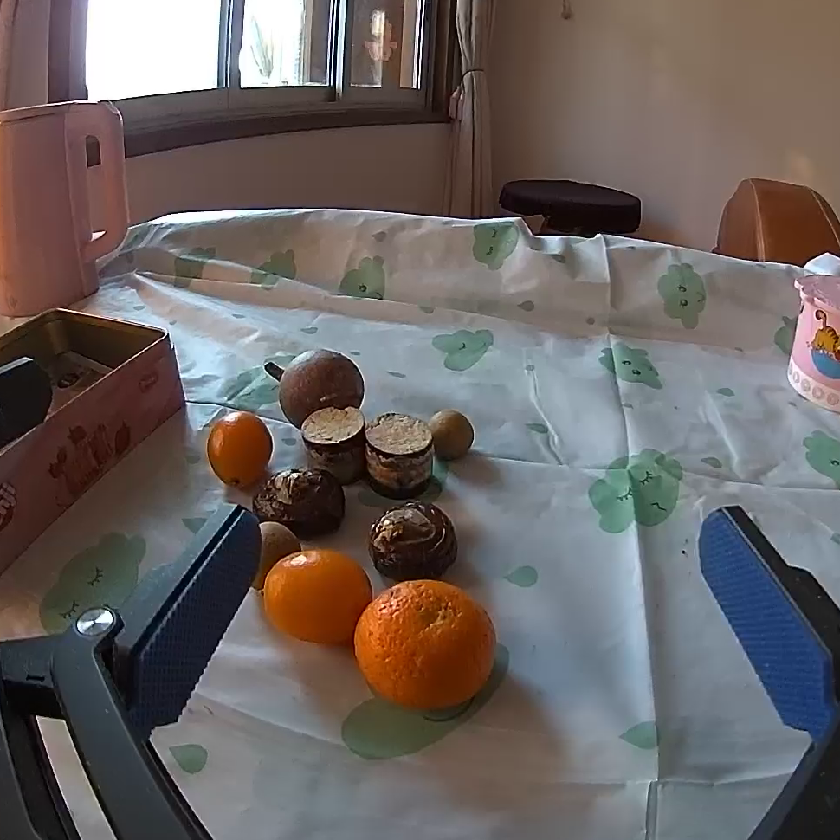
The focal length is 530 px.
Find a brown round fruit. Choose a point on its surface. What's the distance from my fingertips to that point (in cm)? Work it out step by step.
Where the fingertips would meet: at (482, 502), depth ≈ 12.9 cm
Brown round fruit: at (320, 378), depth ≈ 26.7 cm
Forward = object depth − fingertip depth = 26.7 − 12.9 = 13.8 cm
Right of the fingertips ≈ -8.2 cm
Down from the fingertips ≈ -2.5 cm
Distance = √(forward² + right² + down²) = √(13.8² + (-8.2)² + (-2.5)²) = 16.2 cm
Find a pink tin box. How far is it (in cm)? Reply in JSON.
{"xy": [99, 422], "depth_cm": 23.0}
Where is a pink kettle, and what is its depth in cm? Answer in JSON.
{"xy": [46, 249], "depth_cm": 40.1}
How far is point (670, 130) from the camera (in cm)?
218.7
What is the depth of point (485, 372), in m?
0.363
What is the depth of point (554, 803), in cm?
11.8
